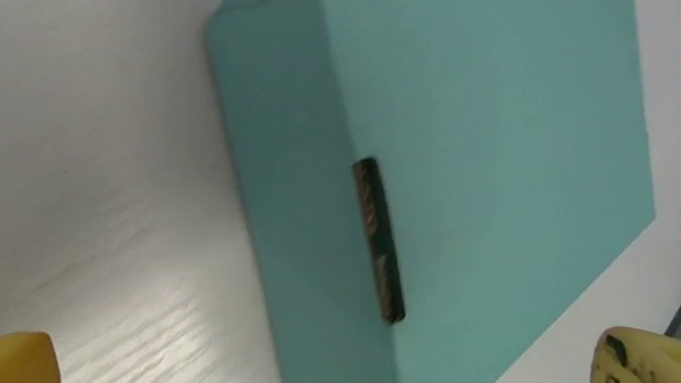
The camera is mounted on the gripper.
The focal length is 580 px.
Q: Fingertips: closer than 100 mm to the box at 425,58?
A: yes
